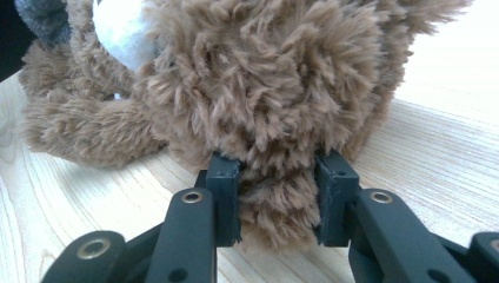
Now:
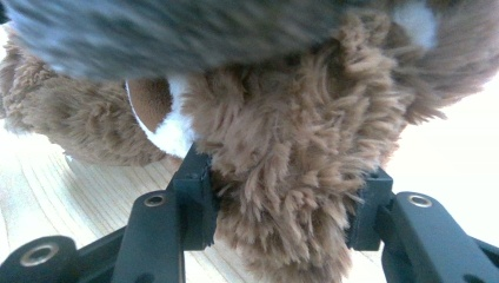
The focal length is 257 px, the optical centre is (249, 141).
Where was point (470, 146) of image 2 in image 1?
[453, 82]
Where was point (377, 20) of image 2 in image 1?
out of view
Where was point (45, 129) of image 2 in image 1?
[34, 147]
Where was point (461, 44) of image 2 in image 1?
out of view
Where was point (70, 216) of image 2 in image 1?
[71, 221]
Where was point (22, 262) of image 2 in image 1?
on the gripper
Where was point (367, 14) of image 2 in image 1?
out of view
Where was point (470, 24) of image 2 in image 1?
out of view
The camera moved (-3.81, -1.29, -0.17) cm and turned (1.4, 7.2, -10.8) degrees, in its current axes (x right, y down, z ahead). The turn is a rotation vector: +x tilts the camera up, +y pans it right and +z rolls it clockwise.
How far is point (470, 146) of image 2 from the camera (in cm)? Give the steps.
In image 1: (453, 82)
Lens distortion: small
Corrected for the turn = (453, 82) rotated by (-1.4, -7.2, 10.8) degrees = (410, 126)
Disparity in x = 410 - 470 = -60 px
Pixels from centre = 410 - 249 = 161 px
Depth = (focal length · move right - pixels from centre · move ahead) / disparity = (257 · (-3.81) - 161 · (-0.17)) / (-60) = (-979.17 - (-27.37)) / (-60) = -951.8 / (-60) = 15.9 cm
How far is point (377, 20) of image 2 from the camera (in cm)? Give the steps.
In image 1: out of view, so can't triangulate
Estimated depth ≈ 6.3 cm
